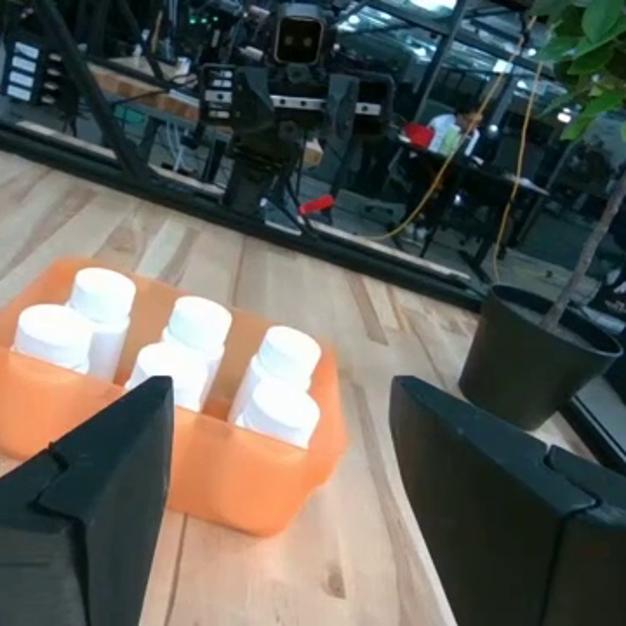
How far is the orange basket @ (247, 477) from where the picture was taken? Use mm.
271mm.

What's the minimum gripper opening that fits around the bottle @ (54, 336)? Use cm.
3.4cm.

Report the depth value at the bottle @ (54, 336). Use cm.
26.0cm.

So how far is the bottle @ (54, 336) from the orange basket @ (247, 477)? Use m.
0.112m.

